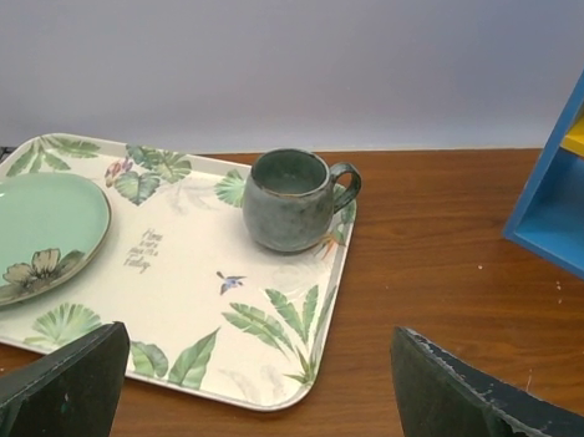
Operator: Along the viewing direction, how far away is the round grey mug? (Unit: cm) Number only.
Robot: 46.2
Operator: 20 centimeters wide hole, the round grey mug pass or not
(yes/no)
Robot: Yes
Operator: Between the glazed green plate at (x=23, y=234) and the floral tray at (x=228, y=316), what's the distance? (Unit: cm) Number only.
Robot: 25.3
